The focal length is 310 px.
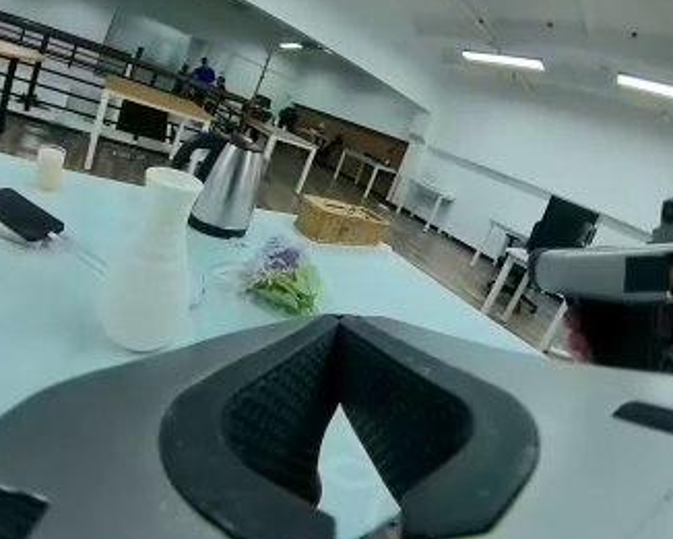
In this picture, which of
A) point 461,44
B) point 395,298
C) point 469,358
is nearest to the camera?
point 469,358

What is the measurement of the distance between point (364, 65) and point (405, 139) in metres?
1.935

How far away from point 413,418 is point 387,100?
20.103 feet

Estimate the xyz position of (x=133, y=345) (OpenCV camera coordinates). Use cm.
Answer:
(-21.1, 9.2, 31.0)

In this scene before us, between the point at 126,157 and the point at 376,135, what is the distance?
14.027ft

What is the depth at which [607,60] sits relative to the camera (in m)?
2.492

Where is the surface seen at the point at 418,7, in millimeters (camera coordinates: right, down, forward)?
(1262, -3728, 3394)

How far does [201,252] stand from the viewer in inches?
22.41

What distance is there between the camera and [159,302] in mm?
304

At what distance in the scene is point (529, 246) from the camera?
217.4cm

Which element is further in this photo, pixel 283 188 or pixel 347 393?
pixel 283 188

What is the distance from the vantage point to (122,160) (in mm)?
2505

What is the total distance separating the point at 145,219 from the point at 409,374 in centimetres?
28.2

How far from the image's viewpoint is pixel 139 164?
259.9cm

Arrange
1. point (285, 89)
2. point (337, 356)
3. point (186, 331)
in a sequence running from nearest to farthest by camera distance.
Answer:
point (337, 356), point (186, 331), point (285, 89)

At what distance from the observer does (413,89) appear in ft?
15.235

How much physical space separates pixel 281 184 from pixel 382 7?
3.099 meters

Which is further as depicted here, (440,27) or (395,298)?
(440,27)

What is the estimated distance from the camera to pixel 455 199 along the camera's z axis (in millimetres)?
5081

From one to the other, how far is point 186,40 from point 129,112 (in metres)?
1.784

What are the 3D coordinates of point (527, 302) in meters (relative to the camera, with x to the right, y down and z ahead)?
(2.155, 0.478, 3.388)

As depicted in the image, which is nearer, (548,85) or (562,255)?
(562,255)

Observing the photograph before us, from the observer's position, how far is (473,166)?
480.5 centimetres
